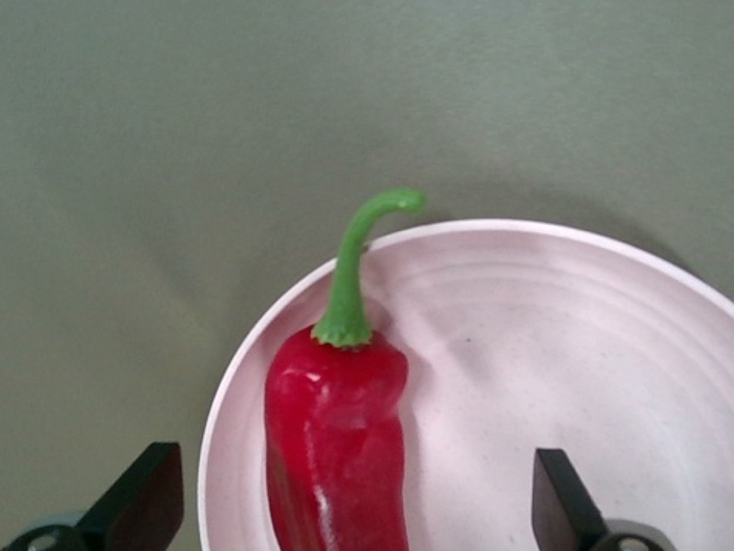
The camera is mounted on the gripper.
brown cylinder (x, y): can't see any brown cylinder
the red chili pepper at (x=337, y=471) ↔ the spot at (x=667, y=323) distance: 10.4 centimetres
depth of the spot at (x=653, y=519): 18.1 centimetres
